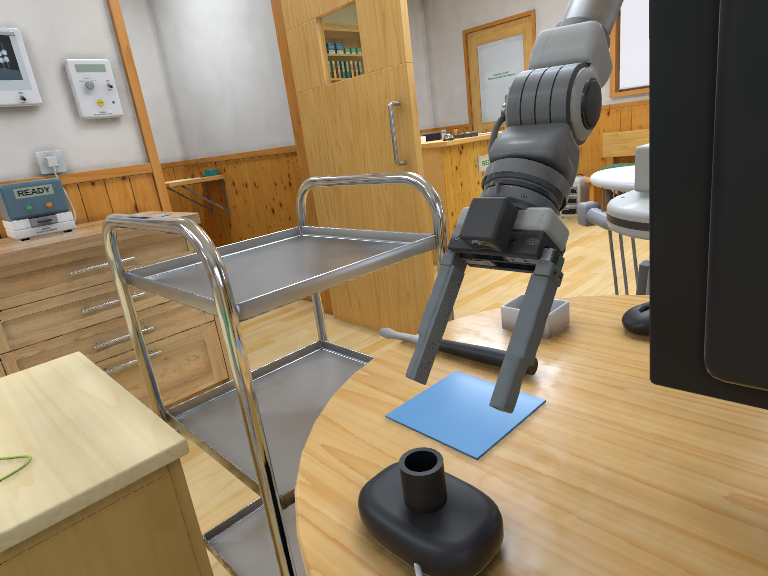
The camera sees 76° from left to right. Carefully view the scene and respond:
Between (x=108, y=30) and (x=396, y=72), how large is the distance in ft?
3.902

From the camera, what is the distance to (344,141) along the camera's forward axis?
8.049 feet

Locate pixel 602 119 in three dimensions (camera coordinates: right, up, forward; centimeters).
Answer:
(213.9, 165.0, 481.7)

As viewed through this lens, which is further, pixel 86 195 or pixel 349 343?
pixel 349 343

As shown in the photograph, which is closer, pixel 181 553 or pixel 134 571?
pixel 134 571

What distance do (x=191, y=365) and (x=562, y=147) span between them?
1.847m

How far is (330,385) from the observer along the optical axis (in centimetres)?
100.6

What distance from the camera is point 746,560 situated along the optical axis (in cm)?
31.1

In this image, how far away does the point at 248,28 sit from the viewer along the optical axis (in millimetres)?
3026

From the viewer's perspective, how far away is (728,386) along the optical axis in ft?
1.150

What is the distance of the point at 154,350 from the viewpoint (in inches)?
71.79

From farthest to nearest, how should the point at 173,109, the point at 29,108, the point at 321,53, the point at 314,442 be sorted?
the point at 173,109, the point at 321,53, the point at 29,108, the point at 314,442

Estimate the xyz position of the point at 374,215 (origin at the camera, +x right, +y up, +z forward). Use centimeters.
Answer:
(-4.7, 36.1, 244.9)

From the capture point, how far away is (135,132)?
2129 mm

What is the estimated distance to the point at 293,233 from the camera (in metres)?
1.099

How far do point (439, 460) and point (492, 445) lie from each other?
0.391ft

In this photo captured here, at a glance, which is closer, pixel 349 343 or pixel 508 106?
pixel 508 106

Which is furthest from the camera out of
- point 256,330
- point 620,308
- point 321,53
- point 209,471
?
point 256,330

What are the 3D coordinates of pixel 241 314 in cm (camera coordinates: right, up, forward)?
(-17.2, -3.2, 59.4)

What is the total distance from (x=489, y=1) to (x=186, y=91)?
3.416m

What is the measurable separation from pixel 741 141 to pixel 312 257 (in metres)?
0.692

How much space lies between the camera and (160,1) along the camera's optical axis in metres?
3.696

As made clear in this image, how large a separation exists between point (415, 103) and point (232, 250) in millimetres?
1370
